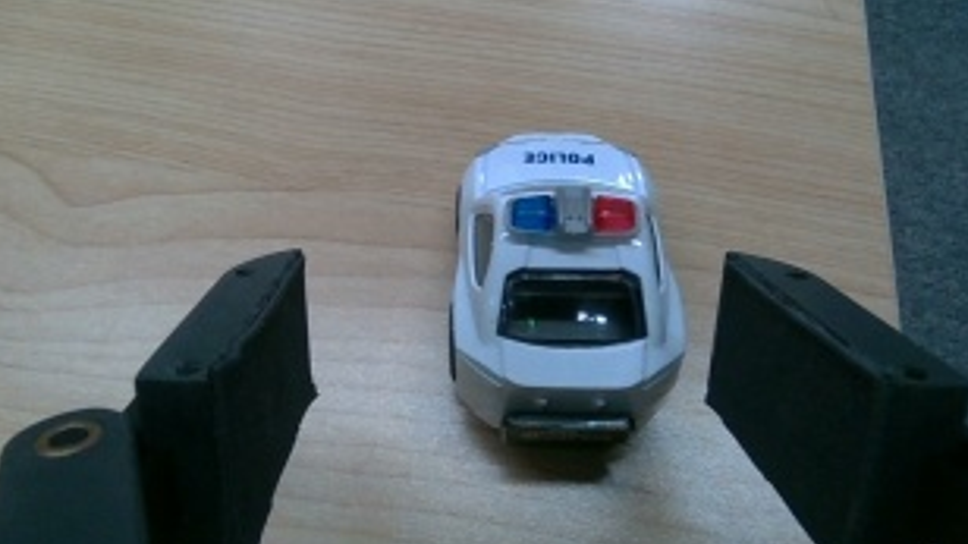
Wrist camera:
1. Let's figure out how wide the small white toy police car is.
approximately 3.9 cm
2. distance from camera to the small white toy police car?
approximately 11.3 cm
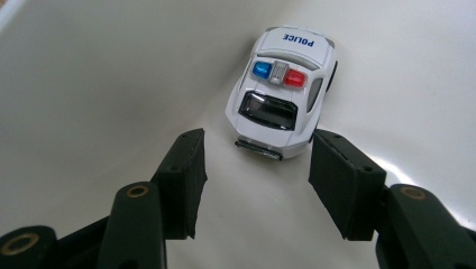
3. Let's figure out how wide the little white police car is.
approximately 3.9 cm
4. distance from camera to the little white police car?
approximately 11.0 cm
